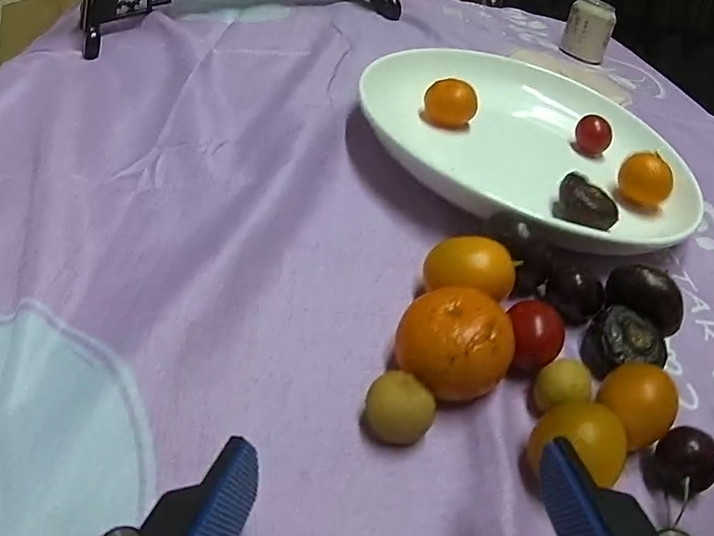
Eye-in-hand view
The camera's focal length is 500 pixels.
will need to grip the small orange fruit at (452, 338), how wide is it
In millimeters, please. A rough figure will do.
Approx. 43 millimetres
The dark purple round fruit at (574, 291) is how far from the camera (millimeters)? A rough figure will do.
Approx. 224 millimetres
How long would a straight line from the white plate at (515, 155) to the dark purple round fruit at (574, 291) be (millimeters)? A rough figure will do.
Approx. 147 millimetres
